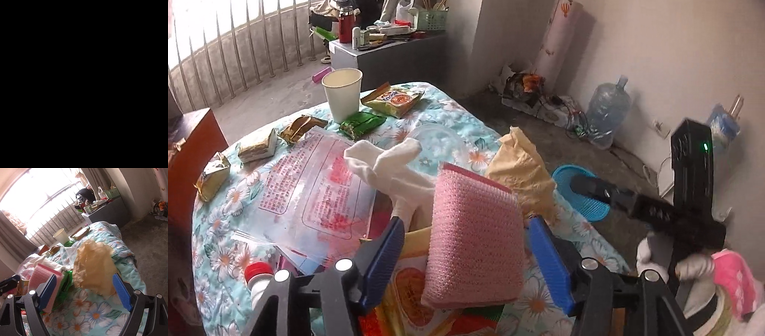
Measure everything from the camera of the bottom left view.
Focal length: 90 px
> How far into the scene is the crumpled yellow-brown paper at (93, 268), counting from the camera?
About 17.3 centimetres from the camera.
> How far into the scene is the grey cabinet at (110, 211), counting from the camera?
About 97.9 centimetres from the camera.
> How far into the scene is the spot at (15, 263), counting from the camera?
About 114.5 centimetres from the camera.
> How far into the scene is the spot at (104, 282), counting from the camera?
About 16.7 centimetres from the camera.
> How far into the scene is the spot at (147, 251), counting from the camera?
About 66.1 centimetres from the camera.
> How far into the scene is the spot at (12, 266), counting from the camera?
About 103.8 centimetres from the camera.
